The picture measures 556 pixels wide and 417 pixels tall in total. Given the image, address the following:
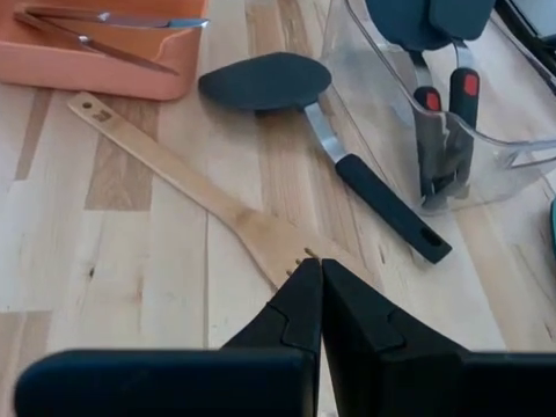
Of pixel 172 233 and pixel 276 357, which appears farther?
pixel 172 233

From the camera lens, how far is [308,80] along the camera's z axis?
0.370m

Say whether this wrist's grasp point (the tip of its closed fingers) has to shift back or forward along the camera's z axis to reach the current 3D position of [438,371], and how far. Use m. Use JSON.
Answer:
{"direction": "back", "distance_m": 0.070}

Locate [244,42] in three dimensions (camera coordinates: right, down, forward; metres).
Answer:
(-0.037, -0.187, 0.424)

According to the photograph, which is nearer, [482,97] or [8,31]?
[8,31]

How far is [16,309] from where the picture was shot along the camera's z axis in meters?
0.236

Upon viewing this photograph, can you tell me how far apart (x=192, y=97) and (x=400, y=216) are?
0.221 meters

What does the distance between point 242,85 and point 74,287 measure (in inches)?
9.08

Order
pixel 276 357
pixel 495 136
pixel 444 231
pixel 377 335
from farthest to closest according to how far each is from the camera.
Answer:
1. pixel 495 136
2. pixel 444 231
3. pixel 377 335
4. pixel 276 357

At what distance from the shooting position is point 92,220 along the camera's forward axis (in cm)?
27.6

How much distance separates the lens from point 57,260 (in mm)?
256

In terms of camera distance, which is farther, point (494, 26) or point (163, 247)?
point (494, 26)

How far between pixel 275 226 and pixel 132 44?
24.1 cm

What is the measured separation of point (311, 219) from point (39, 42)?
307 millimetres

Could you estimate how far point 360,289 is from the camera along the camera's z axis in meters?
0.081

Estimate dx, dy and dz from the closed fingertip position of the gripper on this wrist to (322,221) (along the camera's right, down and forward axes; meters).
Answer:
(0.024, -0.008, 0.202)

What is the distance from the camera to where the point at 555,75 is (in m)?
0.493

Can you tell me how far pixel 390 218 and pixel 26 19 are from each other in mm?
394

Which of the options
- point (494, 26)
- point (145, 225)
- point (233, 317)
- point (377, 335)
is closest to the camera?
point (377, 335)

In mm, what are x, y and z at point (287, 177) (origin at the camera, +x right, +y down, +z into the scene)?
(9, -27, 330)

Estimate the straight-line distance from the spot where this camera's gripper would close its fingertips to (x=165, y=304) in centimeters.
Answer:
17.5

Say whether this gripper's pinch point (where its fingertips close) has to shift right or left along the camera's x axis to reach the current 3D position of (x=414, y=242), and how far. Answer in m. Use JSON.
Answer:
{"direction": "right", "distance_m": 0.097}

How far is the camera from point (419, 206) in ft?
1.106

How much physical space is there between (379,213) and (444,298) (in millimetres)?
84

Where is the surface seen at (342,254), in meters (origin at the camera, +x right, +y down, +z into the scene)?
(0.050, 0.035, 0.290)

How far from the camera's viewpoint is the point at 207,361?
0.035 metres

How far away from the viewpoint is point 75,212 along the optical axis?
278 mm
